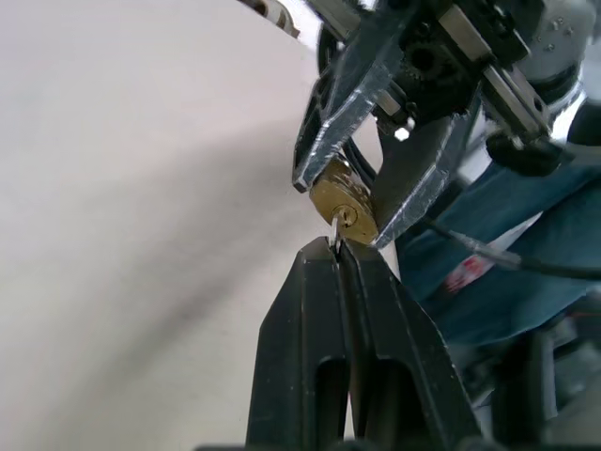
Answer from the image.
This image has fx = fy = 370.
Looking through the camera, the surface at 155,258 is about 21.9 cm away.
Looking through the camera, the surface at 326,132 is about 9.5 cm away.
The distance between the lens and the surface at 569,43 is 21.5 cm.
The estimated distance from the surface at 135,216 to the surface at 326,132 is 17.4 cm.
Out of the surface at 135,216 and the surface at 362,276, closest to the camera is the surface at 362,276.
